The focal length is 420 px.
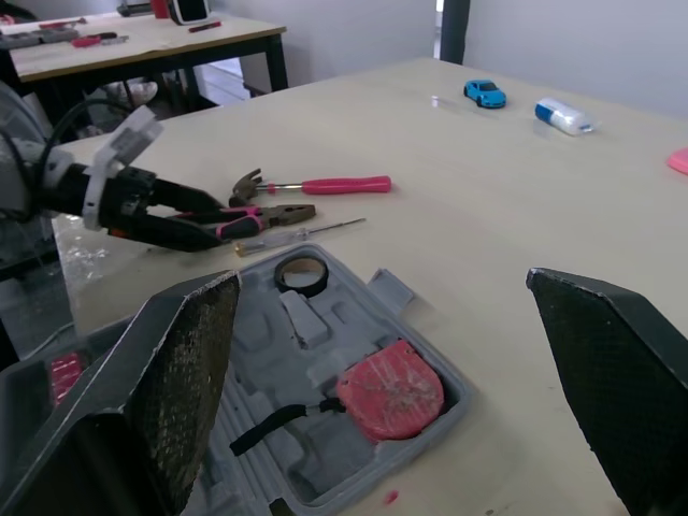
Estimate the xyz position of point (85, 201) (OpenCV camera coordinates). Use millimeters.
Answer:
(-218, -50, 355)

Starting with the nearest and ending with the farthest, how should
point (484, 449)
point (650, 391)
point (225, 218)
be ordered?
point (650, 391), point (484, 449), point (225, 218)

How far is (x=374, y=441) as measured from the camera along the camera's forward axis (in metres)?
0.235

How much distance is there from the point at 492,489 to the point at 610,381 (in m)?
0.180

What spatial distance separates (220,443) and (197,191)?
0.909 feet

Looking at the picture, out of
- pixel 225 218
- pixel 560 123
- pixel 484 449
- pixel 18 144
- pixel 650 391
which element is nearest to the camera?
pixel 650 391

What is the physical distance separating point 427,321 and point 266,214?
0.207 meters

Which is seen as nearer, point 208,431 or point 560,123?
point 208,431

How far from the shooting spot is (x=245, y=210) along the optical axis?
1.423 ft

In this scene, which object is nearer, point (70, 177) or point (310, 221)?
point (70, 177)

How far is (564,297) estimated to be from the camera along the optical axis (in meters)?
0.087

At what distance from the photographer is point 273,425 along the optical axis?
0.238 metres

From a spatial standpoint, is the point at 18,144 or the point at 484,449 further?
the point at 18,144

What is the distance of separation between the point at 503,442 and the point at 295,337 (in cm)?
15.0

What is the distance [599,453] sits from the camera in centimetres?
7.6

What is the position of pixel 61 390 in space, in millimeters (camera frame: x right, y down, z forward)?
(-176, 81, 261)

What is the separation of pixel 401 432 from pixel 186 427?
183 mm

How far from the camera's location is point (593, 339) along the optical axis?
0.251 feet

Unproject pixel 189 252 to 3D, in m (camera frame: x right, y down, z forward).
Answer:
(-0.148, -0.008, 0.406)

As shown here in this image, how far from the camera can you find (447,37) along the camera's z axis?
3.300 ft

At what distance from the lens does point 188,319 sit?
7.3 centimetres

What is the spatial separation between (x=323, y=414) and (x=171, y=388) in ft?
0.662

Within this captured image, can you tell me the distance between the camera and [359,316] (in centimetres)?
31.3
